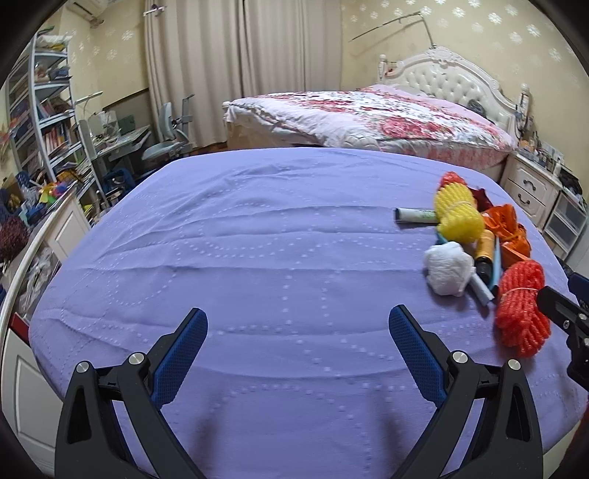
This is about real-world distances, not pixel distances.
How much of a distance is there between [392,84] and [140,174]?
297.9cm

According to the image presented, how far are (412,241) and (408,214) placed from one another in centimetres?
3.3

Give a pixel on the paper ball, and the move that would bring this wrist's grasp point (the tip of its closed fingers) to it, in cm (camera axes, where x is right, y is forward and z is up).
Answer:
(447, 269), offset (11.8, 1.8, 1.8)

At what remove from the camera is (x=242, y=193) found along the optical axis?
0.294 metres

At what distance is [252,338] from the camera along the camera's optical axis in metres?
0.147

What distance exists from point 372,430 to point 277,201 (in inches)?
9.93

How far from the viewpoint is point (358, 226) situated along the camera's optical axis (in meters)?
0.231

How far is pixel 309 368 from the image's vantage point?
0.427 feet

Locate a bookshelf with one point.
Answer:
(44, 111)

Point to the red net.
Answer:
[521,306]

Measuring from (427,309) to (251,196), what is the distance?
0.242 m

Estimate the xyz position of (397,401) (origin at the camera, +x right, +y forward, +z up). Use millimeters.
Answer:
(63, 107, -96)

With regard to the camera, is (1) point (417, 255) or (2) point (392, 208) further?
(2) point (392, 208)

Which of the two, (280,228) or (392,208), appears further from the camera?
(392,208)

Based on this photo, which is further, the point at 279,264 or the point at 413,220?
the point at 413,220

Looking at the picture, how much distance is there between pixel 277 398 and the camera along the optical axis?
11.6 cm

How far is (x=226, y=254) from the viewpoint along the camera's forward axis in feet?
0.681

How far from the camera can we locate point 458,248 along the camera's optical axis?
0.152m

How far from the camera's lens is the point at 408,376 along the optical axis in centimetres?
11.9

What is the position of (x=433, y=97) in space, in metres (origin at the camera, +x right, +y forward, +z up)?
(1.361, 1.576, 1.503)
